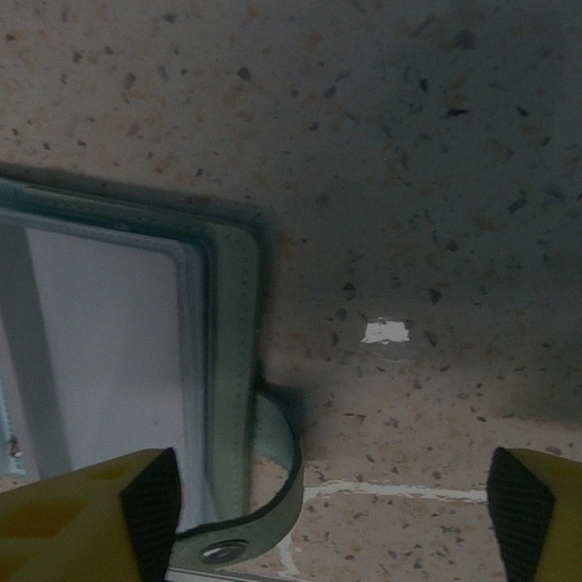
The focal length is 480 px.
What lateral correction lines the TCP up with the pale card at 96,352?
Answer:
Left: 6.4 centimetres.
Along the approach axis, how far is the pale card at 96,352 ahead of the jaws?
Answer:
Around 4.0 centimetres.
